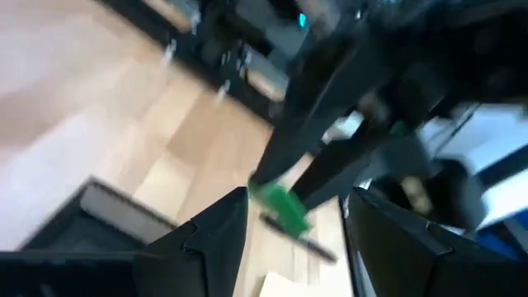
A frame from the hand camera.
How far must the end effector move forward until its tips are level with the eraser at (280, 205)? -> 0.4 in
